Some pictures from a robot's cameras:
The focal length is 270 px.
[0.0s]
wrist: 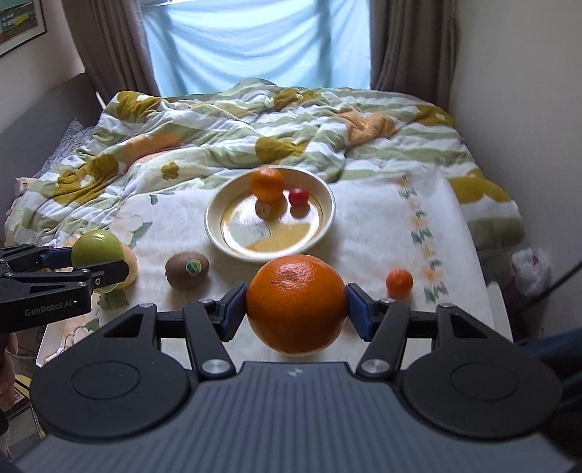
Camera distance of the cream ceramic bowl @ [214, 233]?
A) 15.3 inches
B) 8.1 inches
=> A
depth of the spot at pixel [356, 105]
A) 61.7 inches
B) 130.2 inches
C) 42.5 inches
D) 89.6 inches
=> C
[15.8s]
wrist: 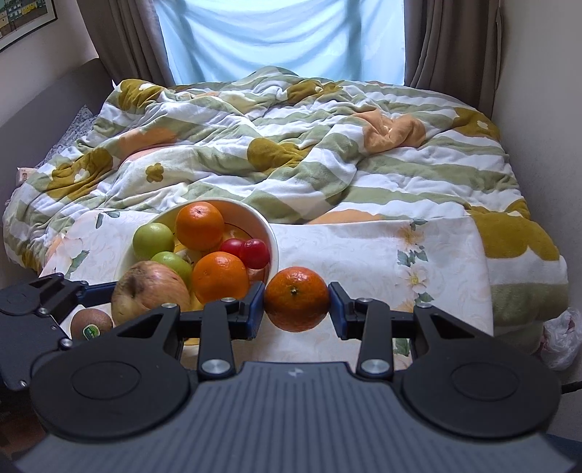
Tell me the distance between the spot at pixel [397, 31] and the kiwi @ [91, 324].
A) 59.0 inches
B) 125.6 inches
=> A
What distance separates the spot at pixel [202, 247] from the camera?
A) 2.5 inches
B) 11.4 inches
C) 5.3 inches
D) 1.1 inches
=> B
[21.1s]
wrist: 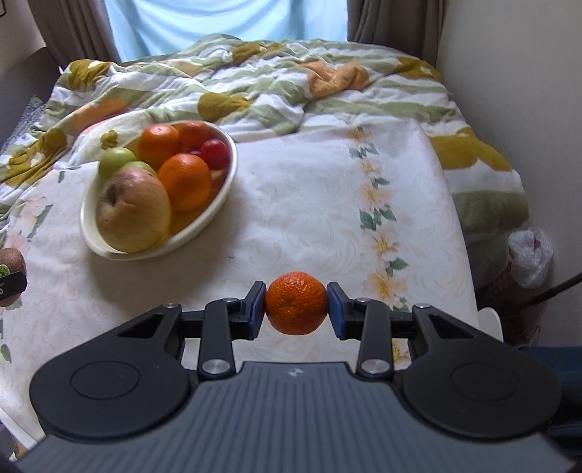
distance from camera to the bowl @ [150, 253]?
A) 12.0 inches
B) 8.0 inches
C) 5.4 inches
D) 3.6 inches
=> B
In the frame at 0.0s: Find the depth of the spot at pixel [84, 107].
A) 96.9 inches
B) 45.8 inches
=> B
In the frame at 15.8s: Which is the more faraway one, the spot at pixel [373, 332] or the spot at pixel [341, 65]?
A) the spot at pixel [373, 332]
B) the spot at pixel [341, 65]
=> B
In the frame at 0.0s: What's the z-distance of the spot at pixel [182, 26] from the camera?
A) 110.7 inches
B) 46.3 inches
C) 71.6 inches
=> B
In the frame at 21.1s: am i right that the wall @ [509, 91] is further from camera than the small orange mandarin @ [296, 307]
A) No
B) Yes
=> B
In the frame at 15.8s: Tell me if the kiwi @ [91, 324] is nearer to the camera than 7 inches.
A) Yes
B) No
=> B
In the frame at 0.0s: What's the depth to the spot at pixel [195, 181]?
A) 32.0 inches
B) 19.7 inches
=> A
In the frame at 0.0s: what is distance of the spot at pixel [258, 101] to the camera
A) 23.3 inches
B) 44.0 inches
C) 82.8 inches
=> B
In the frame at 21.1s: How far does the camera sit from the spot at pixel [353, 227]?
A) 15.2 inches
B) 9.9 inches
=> B
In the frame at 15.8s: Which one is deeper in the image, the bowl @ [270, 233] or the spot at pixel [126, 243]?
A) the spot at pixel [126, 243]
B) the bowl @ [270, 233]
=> A
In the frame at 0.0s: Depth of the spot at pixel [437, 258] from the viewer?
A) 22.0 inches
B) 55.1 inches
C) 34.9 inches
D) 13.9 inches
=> D
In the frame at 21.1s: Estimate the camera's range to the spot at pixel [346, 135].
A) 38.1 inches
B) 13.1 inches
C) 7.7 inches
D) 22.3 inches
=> B
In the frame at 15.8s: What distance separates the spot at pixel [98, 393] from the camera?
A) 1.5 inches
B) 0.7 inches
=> A
